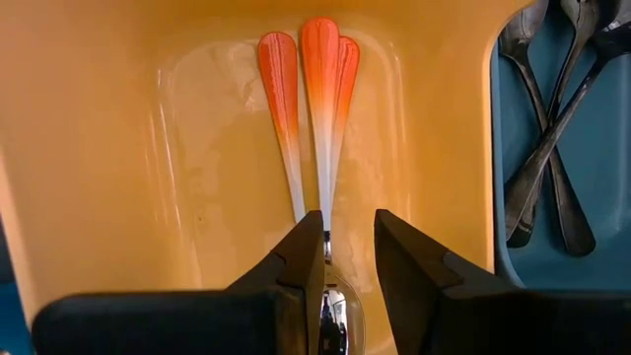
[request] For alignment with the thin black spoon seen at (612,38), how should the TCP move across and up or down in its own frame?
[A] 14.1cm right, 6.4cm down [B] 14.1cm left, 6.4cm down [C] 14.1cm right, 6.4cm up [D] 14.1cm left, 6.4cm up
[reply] C
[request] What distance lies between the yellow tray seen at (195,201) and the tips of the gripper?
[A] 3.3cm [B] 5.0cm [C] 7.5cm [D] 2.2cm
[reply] C
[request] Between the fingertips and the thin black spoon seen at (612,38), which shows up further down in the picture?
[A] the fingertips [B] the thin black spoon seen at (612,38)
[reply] A
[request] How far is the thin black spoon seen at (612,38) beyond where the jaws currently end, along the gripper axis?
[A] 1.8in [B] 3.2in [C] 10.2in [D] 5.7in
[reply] B
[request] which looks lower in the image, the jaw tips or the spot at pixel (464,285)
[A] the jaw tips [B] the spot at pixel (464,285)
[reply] B
